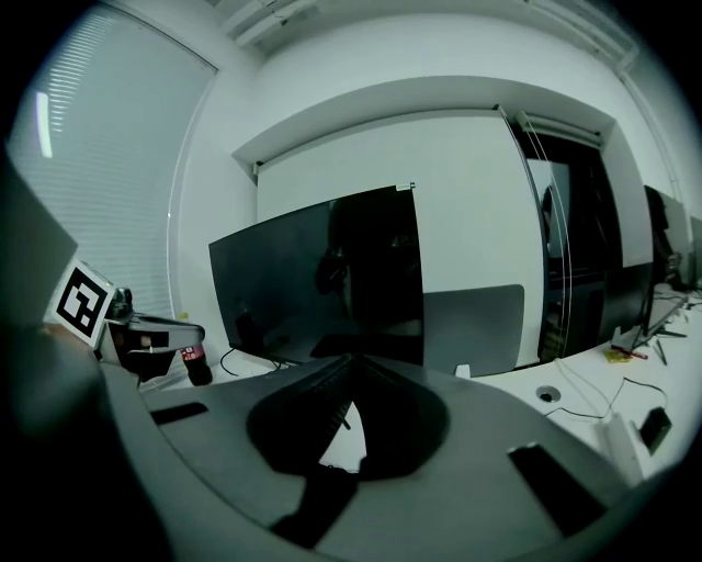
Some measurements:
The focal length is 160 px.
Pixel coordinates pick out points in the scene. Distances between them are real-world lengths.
Q1. What is the distance between the spot at x=440, y=178 and the spot at x=460, y=341, measured point to point? No need to be exact.
A1. about 55 cm

Q2. Can you estimate how far the spot at x=269, y=293 is from the spot at x=316, y=144? No need to be exact.
A2. about 75 cm

Q3. Need depth of the spot at x=290, y=360 from the camera. No need to be exact.
A3. about 39 cm

Q4. depth of the spot at x=269, y=293
No need to be exact.
A4. about 37 cm

Q5. 18 cm: is the spot at x=328, y=356 farther than that from the camera?
A5. yes

Q6. Report the point-to-point distance between the spot at x=491, y=202 and the spot at x=290, y=360. No need to be exact.
A6. about 82 cm

Q7. In this picture, how far from the camera is the spot at x=491, y=202? No need to be exact.
A7. about 47 cm

